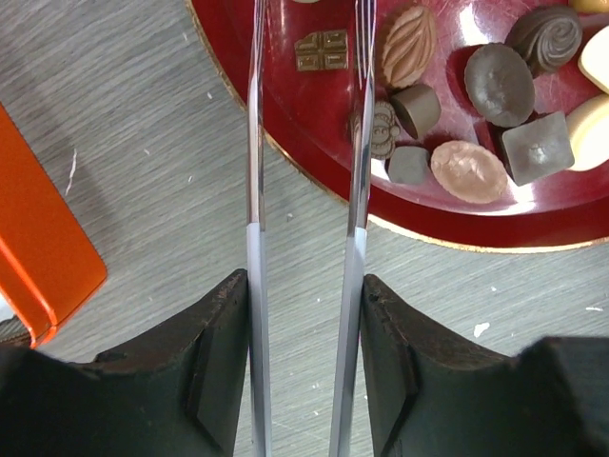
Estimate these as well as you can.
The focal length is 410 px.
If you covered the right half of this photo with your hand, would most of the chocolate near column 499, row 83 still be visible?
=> No.
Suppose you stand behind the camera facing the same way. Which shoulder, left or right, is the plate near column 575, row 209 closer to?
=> Right.
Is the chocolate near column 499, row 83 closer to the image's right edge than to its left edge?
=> Yes.
